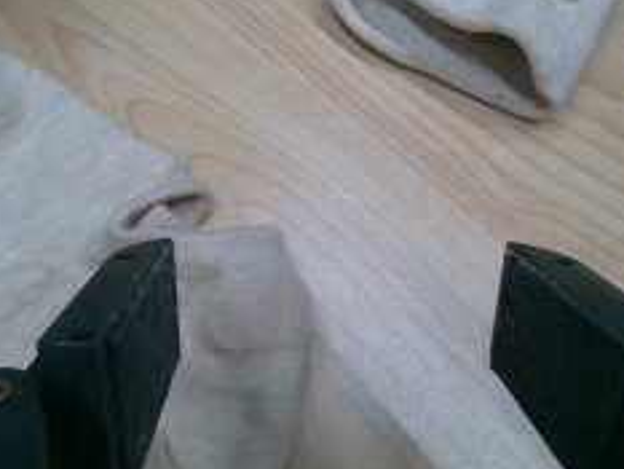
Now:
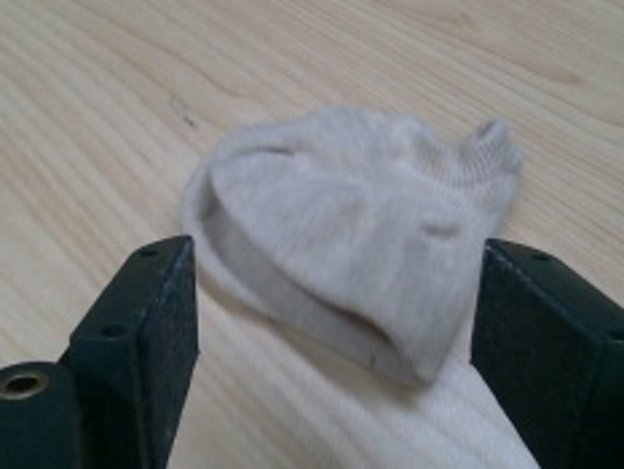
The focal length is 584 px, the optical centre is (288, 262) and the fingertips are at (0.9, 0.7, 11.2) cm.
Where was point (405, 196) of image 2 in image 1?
out of view
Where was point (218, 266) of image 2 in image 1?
[360, 22]
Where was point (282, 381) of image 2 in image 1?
[416, 112]
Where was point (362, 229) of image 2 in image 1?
out of view
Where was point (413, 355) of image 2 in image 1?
[546, 72]
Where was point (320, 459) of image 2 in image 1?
[455, 166]
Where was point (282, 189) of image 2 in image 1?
out of view
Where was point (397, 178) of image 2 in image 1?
out of view
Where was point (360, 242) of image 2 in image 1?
out of view
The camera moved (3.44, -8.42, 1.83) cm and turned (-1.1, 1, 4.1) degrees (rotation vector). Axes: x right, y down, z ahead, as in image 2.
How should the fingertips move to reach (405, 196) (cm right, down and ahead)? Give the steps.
Match in image 1: out of view, so can't triangulate
Depth by eye ~ 16.6 cm
Right of the camera = (x - centre x) * depth / focal length = (405 - 288) * 16.6 / 584 = 3.3 cm
Down from the camera = (y - centre y) * depth / focal length = (196 - 262) * 16.6 / 584 = -1.9 cm
Offset = (right, down, depth) - fingertips = (3.3, -1.9, 16.6) - (0.9, 0.7, 11.2) = (2.4, -2.6, 5.4) cm
Would closing now pinch that exact spot? no
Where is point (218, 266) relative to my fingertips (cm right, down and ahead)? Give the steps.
Match in image 1: (360, 22)
Lens distortion: small
Corrected for the turn = (360, 22) rotated by (1.1, -1, -4.1) degrees = (332, 5)
Shift in y = 5 - 266 = -261 px
Pixels from centre = 5 - 262 = -257 px
Depth = (focal length * move down - pixels from centre * move ahead) / shift = (584 * (-8.42) - (-257) * 1.83) / (-261) = (-4917.28 - (-470.31)) / (-261) = -4446.97 / (-261) = 17.0 cm
Right of the camera = (x - centre x) * depth / focal length = (218 - 288) * 17.0 / 584 = -2.0 cm
Down from the camera = (y - centre y) * depth / focal length = (266 - 262) * 17.0 / 584 = 0.1 cm
Offset = (right, down, depth) - fingertips = (-2.0, 0.1, 17.0) - (0.9, 0.7, 11.2) = (-2.9, -0.6, 5.8) cm
Would closing now pinch that exact spot? no
